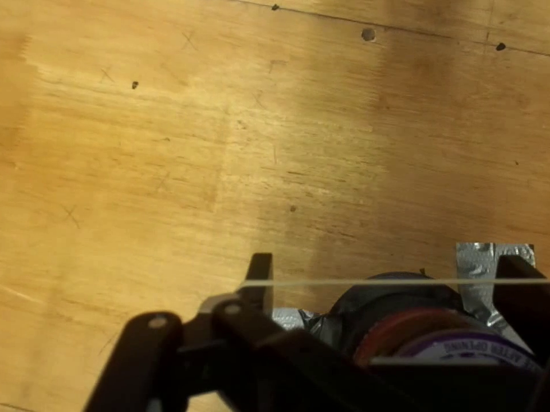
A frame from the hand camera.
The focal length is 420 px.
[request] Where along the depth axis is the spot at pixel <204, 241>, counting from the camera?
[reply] I'd say 0.285 meters.
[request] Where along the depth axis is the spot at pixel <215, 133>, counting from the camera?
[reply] I'd say 0.294 meters.
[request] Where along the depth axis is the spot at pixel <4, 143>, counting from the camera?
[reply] I'd say 0.313 meters.
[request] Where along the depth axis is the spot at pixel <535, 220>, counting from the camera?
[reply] I'd say 0.259 meters.
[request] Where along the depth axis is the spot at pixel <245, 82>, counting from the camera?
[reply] I'd say 0.297 meters.
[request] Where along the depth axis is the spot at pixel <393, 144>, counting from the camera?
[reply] I'd say 0.278 meters.
